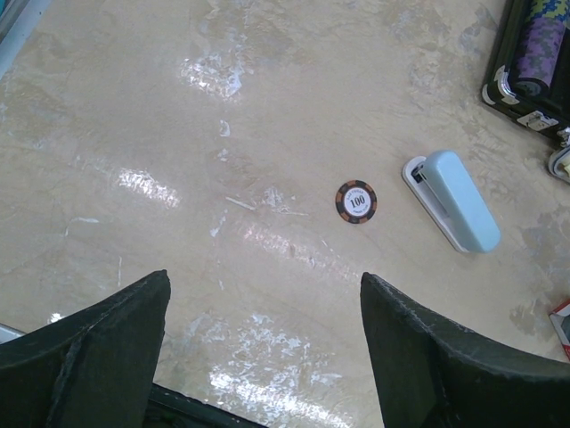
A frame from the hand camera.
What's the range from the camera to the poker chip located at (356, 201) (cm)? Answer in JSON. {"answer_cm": 35.0}
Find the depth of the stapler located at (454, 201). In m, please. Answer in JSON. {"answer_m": 0.326}
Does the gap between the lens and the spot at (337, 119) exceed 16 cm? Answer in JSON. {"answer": true}
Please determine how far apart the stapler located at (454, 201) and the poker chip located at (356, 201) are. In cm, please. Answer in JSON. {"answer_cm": 8.3}
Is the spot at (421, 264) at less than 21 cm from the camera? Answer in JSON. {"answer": false}
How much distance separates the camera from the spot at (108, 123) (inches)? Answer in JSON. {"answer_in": 12.1}
